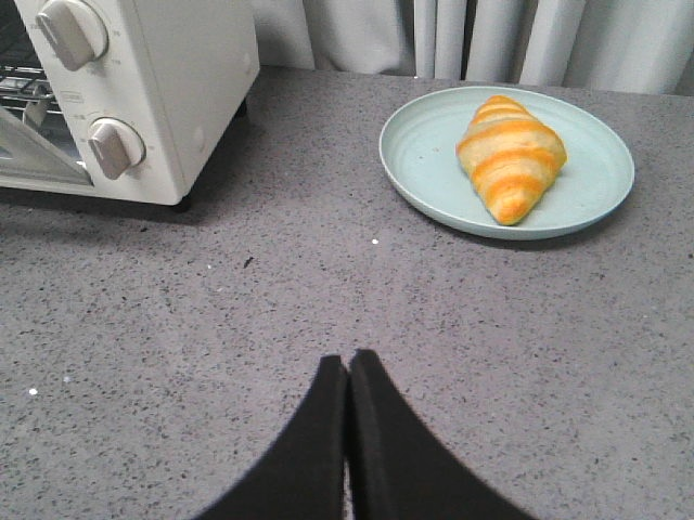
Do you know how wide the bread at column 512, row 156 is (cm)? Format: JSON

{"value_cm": 8.1}

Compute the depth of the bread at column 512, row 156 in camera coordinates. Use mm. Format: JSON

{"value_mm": 406}

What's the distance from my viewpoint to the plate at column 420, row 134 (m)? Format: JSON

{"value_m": 0.491}

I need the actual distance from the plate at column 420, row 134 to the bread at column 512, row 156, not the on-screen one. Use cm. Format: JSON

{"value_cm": 11.0}

